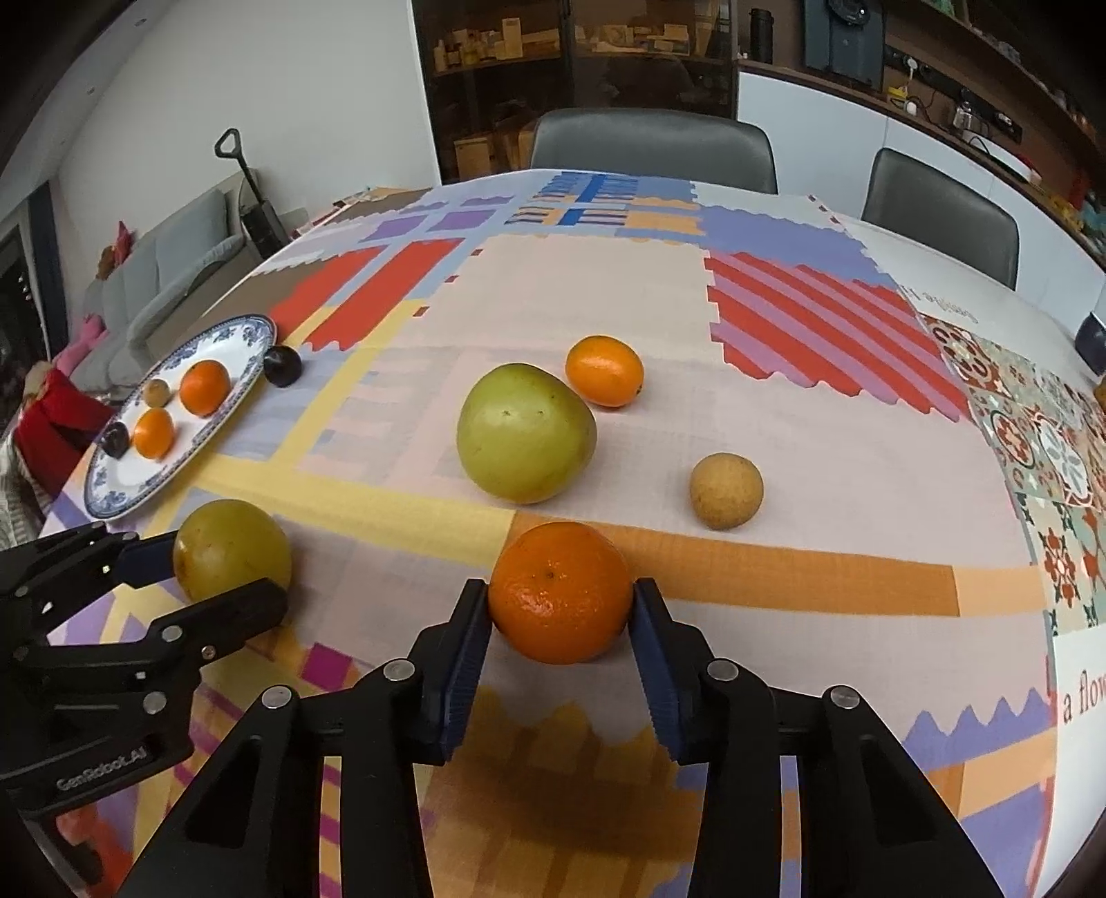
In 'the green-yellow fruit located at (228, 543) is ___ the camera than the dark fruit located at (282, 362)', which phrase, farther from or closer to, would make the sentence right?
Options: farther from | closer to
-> closer to
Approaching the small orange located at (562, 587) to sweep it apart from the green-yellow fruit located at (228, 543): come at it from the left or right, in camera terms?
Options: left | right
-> left
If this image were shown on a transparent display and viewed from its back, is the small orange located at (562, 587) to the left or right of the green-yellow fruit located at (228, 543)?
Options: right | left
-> left
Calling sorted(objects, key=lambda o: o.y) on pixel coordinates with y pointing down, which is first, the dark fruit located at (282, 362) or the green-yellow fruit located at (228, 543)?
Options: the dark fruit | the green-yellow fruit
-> the dark fruit
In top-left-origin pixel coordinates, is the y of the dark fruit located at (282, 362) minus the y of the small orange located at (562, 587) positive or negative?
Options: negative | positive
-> negative
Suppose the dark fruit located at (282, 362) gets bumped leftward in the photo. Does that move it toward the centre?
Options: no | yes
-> no
